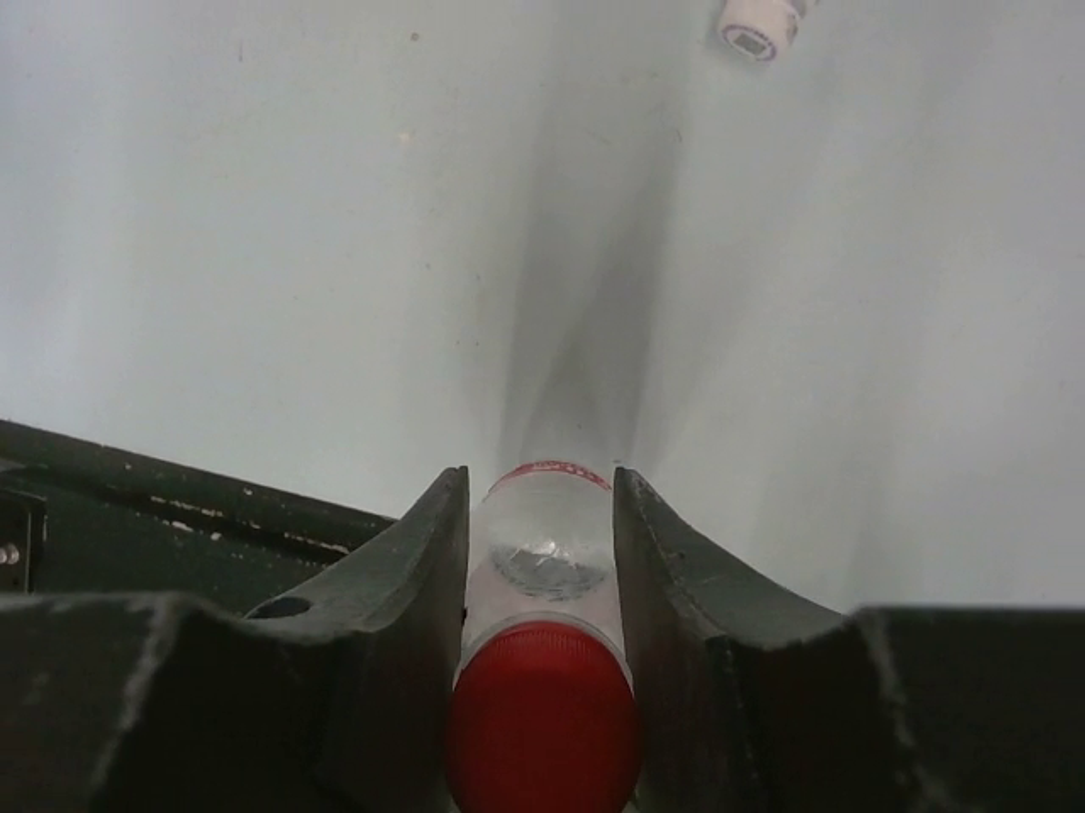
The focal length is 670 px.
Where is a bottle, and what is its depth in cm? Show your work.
Position in the image: (755, 26)
Edge pixels: (719, 31), (797, 31)
Apparent size = 797 - 719 = 78 px
Actual size ≈ 2.9 cm
Depth = focal length * actual size / apparent size = 670 * 2.9 / 78 = 24.9 cm
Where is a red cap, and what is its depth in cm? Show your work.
Position in the image: (545, 724)
Edge pixels: (450, 717), (638, 717)
Apparent size = 638 - 450 = 188 px
Actual size ≈ 2.7 cm
Depth = focal length * actual size / apparent size = 670 * 2.7 / 188 = 9.6 cm
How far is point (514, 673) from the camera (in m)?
0.093
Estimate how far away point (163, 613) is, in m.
0.038
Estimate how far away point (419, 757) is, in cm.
8.6
